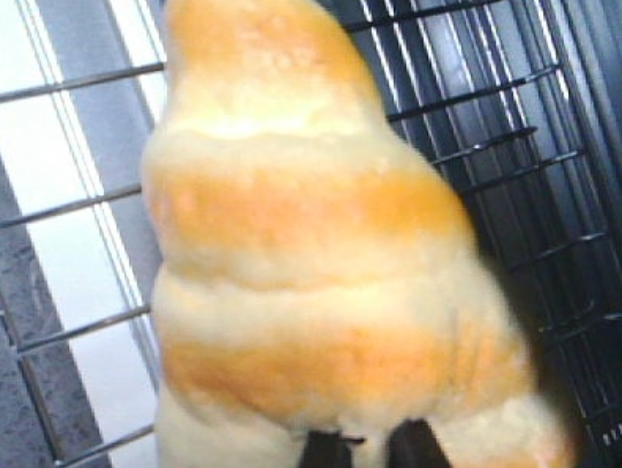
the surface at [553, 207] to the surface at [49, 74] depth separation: 8.2 cm
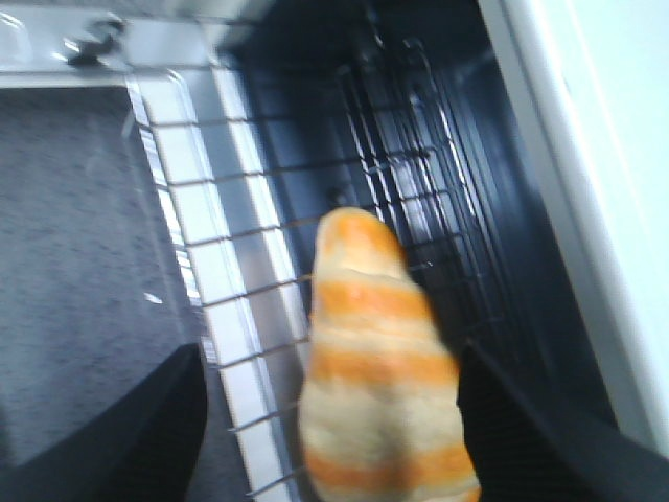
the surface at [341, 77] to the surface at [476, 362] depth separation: 20.1 cm
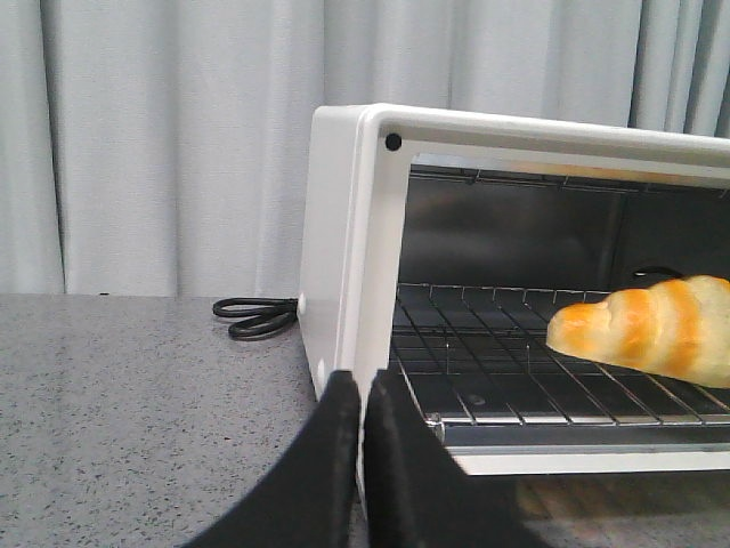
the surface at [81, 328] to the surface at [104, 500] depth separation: 20.3 cm
